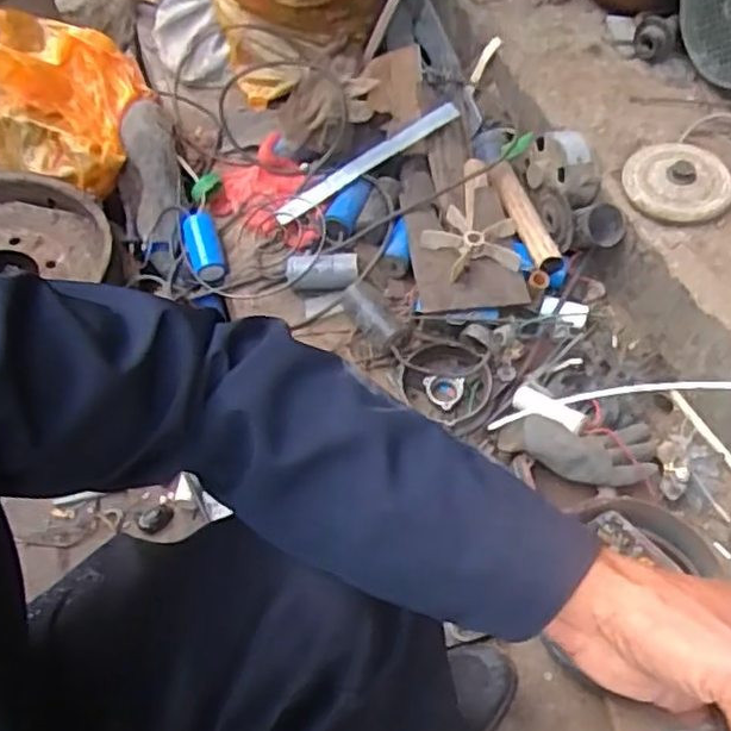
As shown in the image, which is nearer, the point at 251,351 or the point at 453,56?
the point at 251,351

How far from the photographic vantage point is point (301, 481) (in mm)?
384

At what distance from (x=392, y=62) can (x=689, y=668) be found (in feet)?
3.960

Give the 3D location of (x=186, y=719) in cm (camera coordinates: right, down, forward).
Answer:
(-10.3, 20.4, 42.9)

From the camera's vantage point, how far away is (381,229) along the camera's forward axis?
1211mm

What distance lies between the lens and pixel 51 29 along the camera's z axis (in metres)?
1.459

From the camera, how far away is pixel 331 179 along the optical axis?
1.299 m

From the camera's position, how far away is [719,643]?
12.97 inches

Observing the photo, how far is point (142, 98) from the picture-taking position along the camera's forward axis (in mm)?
1434

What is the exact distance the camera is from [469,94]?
133.6 centimetres

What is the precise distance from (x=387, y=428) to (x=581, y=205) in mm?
847

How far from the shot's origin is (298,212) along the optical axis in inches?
48.65

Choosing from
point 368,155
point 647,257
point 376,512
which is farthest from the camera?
point 368,155

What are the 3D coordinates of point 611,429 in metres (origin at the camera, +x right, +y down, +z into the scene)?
(0.314, 0.082, 0.972)

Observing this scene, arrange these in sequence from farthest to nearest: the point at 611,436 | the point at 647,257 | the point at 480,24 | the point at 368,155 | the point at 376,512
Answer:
1. the point at 480,24
2. the point at 368,155
3. the point at 647,257
4. the point at 611,436
5. the point at 376,512

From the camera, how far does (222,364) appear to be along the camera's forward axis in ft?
1.279

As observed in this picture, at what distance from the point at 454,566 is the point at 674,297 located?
2.513ft

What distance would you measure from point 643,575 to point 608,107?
101.9cm

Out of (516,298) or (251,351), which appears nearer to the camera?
(251,351)

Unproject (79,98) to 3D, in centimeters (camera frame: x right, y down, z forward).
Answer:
(-53.1, -49.5, 140.6)

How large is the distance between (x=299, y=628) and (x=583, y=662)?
0.154 metres

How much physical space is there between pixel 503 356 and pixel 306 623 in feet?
2.260

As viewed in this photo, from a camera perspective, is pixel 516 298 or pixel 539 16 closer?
pixel 516 298
